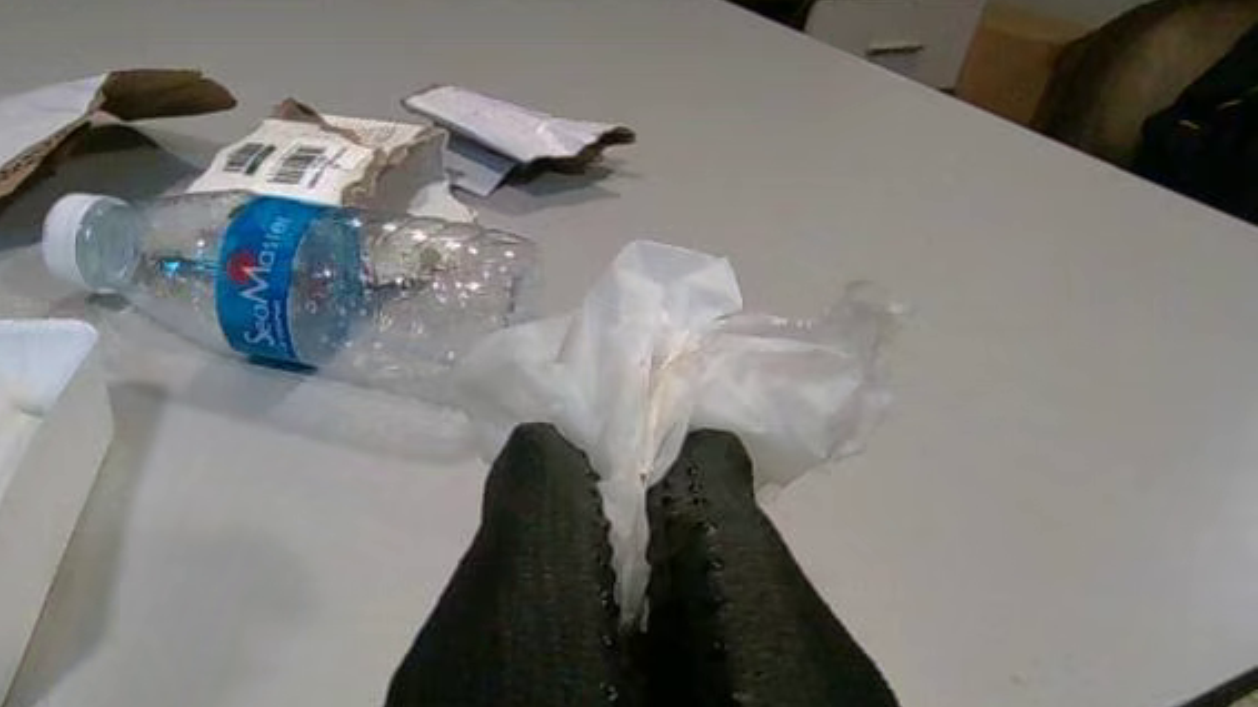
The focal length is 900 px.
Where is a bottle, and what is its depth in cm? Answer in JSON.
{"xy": [372, 299], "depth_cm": 26.7}
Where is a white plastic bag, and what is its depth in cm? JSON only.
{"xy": [663, 359], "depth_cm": 9.6}
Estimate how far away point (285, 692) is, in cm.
19.0
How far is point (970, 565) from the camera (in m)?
0.243
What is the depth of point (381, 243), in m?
0.267
